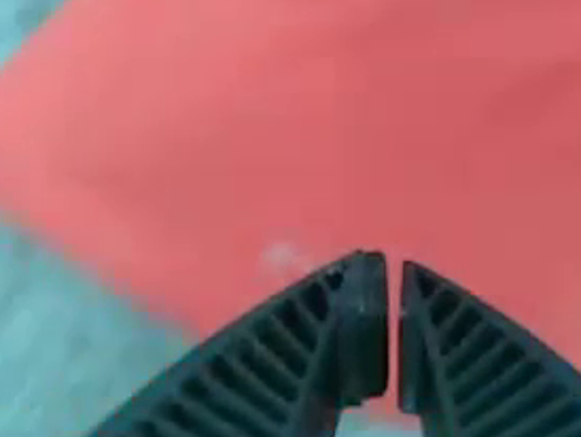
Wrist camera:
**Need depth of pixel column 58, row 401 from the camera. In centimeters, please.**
28.0 cm, roughly.

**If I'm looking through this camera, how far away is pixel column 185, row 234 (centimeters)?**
Around 20.6 cm.

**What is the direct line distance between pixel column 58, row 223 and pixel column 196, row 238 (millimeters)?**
About 31 mm apart.

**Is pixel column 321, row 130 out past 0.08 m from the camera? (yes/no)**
yes

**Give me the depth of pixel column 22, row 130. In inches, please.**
8.4 in, roughly.

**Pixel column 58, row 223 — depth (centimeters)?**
Maybe 21.6 cm.

